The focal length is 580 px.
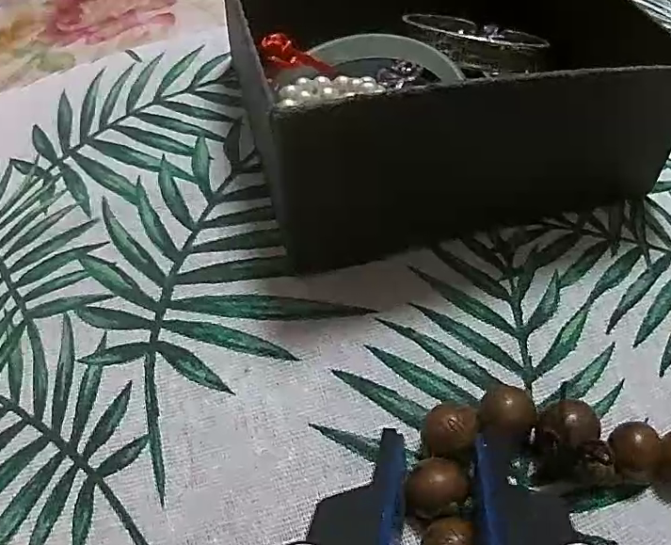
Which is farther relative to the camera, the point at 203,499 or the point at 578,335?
the point at 578,335

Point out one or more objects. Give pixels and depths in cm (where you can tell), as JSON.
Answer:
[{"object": "black open box", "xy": [469, 161], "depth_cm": 14.3}, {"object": "brown wooden bead bracelet", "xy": [667, 464]}]

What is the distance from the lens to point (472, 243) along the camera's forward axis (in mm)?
168

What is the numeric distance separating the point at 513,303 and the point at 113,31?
926 mm

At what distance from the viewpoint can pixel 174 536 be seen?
119mm

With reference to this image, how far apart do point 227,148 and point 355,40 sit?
0.194ft

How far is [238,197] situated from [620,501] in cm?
14.2

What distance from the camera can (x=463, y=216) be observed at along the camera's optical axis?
16.1 centimetres

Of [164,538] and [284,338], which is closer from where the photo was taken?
[164,538]

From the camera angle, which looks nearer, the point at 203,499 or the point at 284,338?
the point at 203,499

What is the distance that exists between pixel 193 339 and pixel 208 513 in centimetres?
4.7

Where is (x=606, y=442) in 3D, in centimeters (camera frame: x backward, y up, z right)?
(-11.9, -3.9, 6.1)

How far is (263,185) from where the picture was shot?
0.19 metres

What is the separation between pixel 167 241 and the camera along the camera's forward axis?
0.17 metres

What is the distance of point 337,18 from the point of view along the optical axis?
0.22 m

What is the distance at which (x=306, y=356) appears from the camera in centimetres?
14.7

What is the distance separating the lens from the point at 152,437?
134 millimetres

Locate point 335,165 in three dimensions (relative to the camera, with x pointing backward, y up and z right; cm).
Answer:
(-13.2, 2.5, 0.0)
